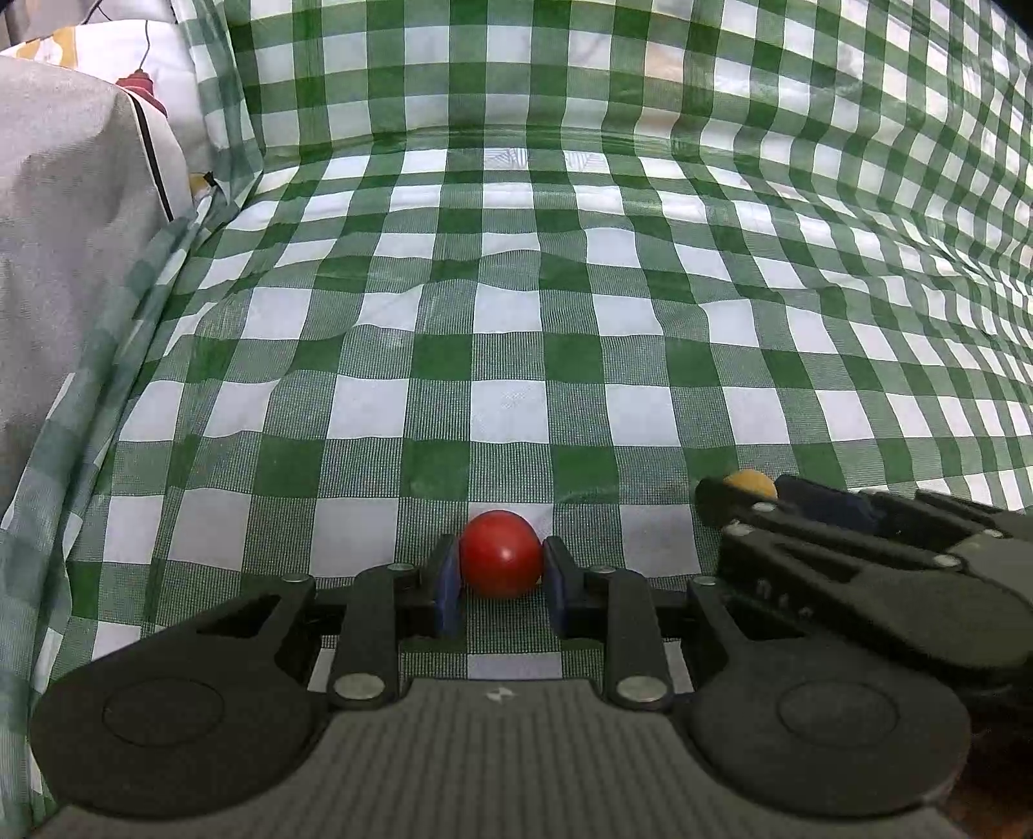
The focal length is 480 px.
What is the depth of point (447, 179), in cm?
30.6
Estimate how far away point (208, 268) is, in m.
0.257
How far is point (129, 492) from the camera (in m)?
0.167
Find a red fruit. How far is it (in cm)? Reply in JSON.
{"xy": [500, 553], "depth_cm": 14.3}
